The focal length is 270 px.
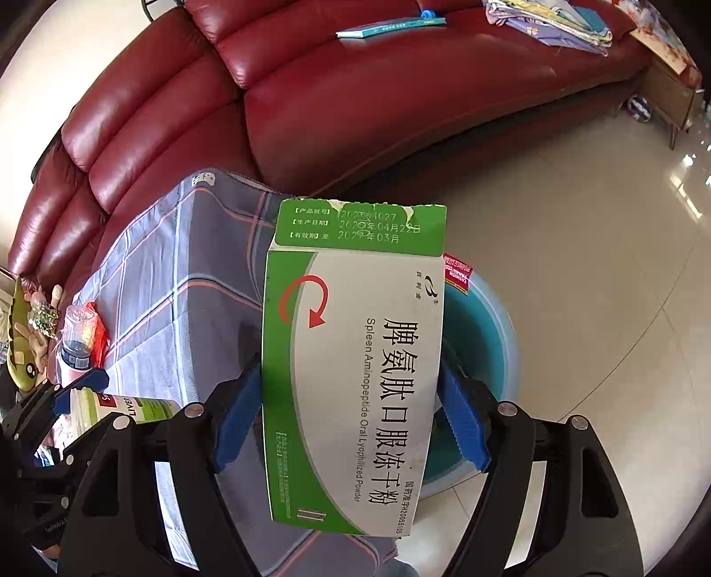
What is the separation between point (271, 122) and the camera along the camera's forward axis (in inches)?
18.14

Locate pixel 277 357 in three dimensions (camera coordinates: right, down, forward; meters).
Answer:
(-0.029, 0.028, 0.103)

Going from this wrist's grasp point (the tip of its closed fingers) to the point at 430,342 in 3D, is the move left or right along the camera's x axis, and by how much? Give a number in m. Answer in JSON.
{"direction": "right", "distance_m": 0.029}

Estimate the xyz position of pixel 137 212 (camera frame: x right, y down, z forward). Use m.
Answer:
(-0.575, -0.199, 0.550)

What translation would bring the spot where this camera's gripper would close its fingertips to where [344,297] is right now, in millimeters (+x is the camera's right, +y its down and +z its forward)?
(-4, -32, -25)

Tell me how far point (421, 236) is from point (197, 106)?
0.929 metres

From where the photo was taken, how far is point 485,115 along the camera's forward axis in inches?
16.44

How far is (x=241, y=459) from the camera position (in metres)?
0.193

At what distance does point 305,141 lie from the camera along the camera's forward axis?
0.412 m

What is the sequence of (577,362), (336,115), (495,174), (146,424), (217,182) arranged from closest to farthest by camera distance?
(146,424) < (217,182) < (336,115) < (577,362) < (495,174)

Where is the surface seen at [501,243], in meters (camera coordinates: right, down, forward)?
(0.389, -0.110, 0.627)

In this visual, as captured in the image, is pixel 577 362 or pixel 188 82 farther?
pixel 188 82

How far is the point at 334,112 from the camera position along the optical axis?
41.3cm

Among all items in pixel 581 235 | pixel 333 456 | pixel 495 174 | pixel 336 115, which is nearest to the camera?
pixel 333 456

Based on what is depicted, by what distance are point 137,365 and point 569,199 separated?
1.035 meters

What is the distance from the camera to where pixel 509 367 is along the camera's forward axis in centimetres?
18.0

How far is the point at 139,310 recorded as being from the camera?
27.7 centimetres

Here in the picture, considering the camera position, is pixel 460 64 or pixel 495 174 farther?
pixel 495 174

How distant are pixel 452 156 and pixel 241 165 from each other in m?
0.427

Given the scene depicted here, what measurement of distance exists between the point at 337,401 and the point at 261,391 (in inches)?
1.24

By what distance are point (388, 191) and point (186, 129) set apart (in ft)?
2.295

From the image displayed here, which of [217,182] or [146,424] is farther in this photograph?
[217,182]

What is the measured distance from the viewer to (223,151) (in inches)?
19.42

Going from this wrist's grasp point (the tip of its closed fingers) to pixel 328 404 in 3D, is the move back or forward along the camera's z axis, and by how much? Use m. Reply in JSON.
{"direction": "back", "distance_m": 0.030}

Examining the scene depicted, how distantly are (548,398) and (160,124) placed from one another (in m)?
1.347

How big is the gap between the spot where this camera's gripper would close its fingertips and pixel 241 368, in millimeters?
179

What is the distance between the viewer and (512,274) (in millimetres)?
592
